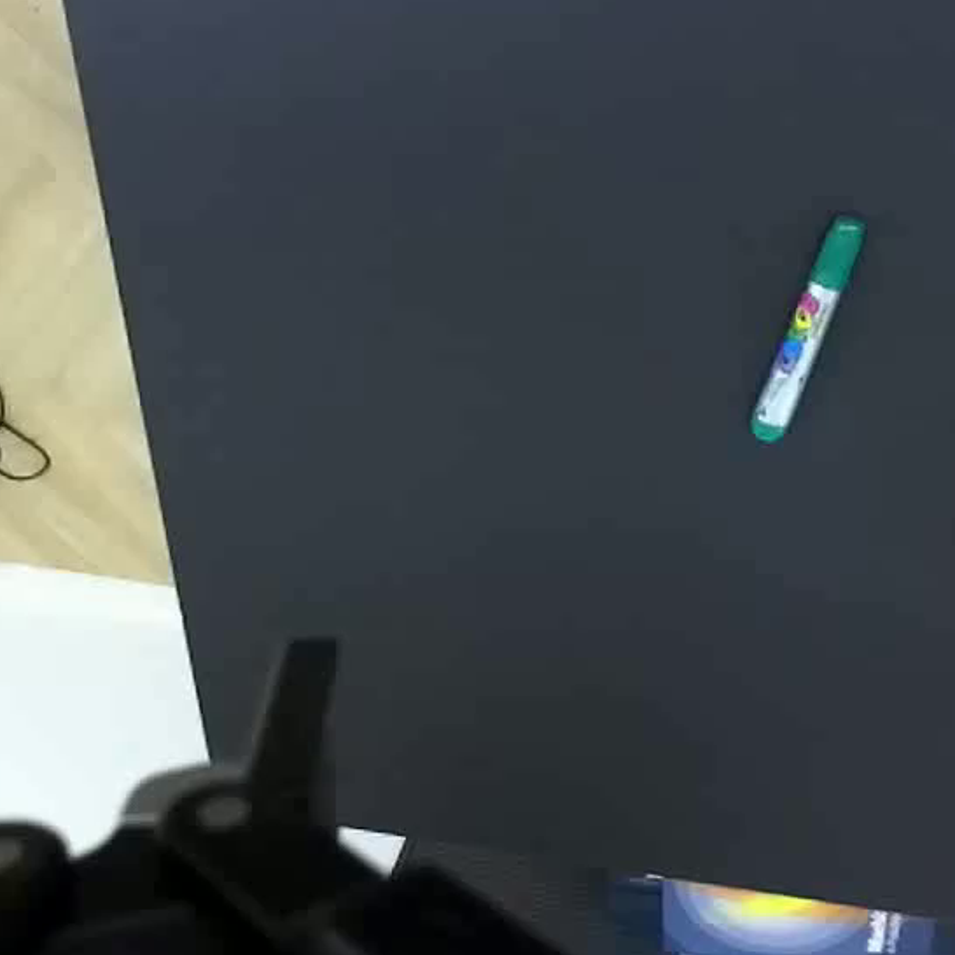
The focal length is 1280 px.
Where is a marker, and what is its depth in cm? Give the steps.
Pixel: (840, 249)
Opposite edges: (761, 440), (853, 217)
Span in the image = √((853 - 761)² + (440 - 217)²) = 241 px
True span ≈ 12.0 cm
Depth = focal length × true span / span in the image = 1280 × 12.0 / 241 = 63.7 cm
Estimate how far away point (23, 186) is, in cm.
159.9
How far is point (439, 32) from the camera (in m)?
0.613
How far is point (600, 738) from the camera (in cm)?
80.8
